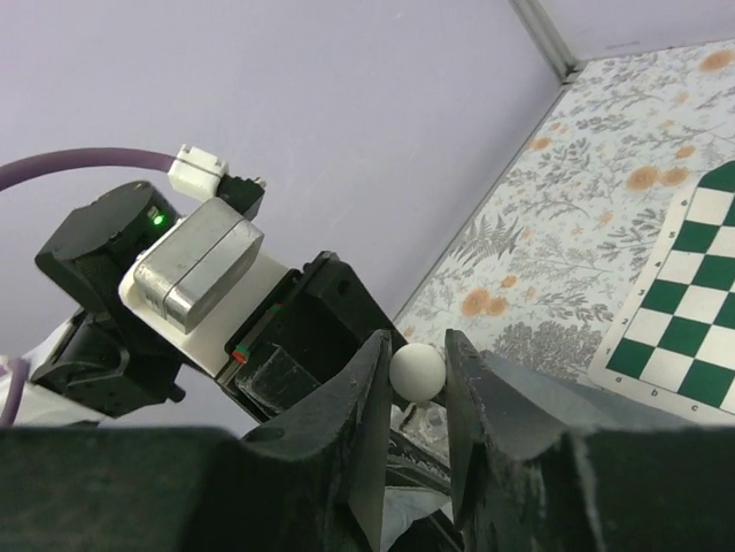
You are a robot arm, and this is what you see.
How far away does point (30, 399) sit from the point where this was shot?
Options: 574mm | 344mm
344mm
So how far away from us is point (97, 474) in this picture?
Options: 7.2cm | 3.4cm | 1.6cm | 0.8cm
3.4cm
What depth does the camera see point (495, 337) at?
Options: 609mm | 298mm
609mm
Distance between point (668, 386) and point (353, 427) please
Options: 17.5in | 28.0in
17.5in
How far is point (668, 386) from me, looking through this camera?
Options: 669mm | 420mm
420mm
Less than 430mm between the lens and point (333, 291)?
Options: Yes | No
Yes
